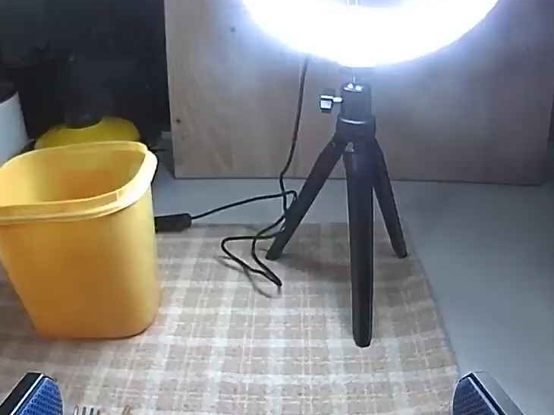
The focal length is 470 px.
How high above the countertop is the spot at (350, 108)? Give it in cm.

Roughly 17.7 centimeters.

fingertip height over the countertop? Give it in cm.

Roughly 18.4 centimeters.

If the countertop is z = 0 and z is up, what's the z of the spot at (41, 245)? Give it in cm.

Roughly 10.8 centimeters.

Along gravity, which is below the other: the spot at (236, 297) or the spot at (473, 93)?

The spot at (236, 297).

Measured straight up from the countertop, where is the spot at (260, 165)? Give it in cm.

Roughly 1.9 centimeters.

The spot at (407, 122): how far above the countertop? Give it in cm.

Roughly 8.4 centimeters.

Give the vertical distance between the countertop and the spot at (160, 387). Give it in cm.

Roughly 0.0 centimeters.

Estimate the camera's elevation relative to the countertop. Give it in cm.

Roughly 28.6 centimeters.

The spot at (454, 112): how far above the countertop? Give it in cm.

Roughly 10.2 centimeters.

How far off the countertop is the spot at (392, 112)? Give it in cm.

Roughly 9.6 centimeters.

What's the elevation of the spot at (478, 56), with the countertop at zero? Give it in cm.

Roughly 18.6 centimeters.

